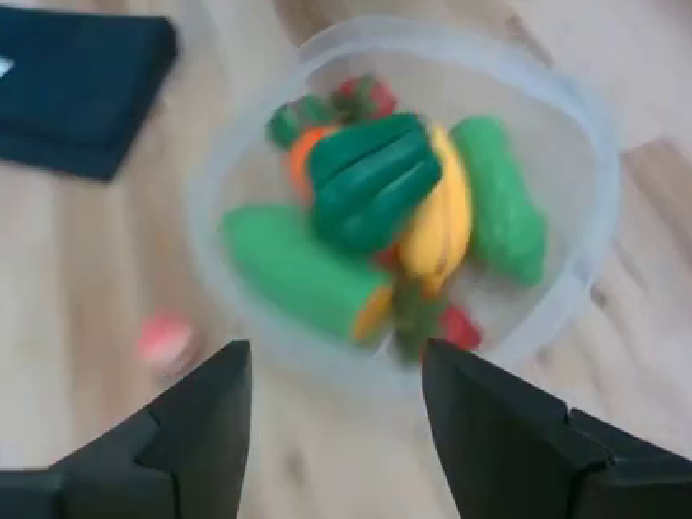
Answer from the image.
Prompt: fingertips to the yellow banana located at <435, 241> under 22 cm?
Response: yes

